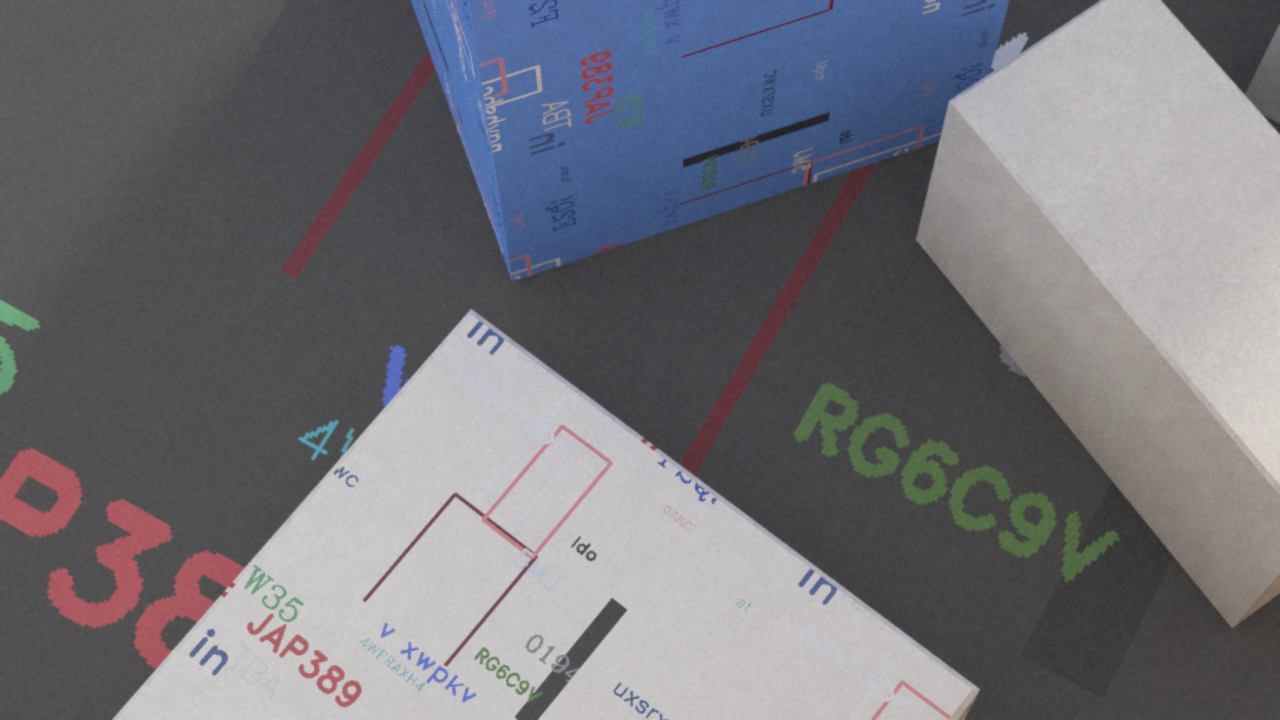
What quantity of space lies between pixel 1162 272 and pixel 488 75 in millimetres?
88

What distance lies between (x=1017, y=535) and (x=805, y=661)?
0.048m

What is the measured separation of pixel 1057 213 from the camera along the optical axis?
313mm

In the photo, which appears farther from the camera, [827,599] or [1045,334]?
[1045,334]

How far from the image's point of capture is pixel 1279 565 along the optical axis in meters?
0.314

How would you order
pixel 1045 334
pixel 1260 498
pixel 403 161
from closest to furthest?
1. pixel 1260 498
2. pixel 1045 334
3. pixel 403 161

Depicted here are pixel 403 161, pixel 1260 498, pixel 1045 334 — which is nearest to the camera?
pixel 1260 498

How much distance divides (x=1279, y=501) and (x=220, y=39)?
0.172 meters

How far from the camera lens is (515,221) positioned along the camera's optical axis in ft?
1.120

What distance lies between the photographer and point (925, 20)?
1.075 feet

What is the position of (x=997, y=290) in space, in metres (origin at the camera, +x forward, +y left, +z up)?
(0.345, -0.050, 0.010)

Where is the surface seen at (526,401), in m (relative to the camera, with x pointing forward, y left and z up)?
(0.327, 0.015, -0.005)

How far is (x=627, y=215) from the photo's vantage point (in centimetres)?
35.3

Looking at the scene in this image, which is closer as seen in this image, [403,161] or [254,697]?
[254,697]

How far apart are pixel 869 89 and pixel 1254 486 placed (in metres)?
0.078

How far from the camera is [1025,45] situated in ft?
1.227

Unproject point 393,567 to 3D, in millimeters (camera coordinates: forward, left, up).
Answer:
(319, 32, -27)

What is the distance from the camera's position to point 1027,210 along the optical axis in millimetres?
318

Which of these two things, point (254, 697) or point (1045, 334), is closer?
point (254, 697)

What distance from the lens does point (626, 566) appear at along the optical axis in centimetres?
31.9

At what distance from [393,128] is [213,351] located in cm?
4.3

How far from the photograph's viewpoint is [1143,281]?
1.017ft

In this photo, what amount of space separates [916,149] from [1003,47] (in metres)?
0.022
